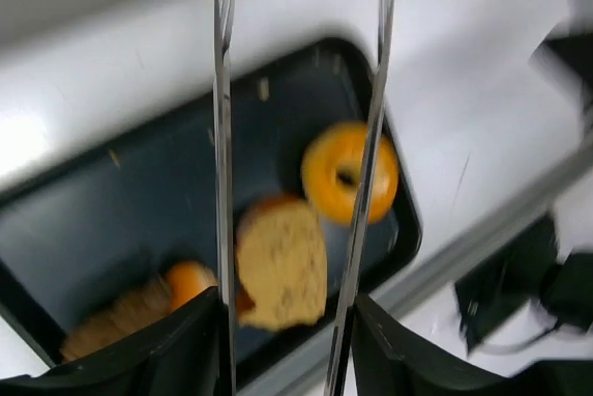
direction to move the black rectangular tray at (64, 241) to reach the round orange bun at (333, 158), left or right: right
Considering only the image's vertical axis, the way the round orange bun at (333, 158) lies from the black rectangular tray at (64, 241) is up.
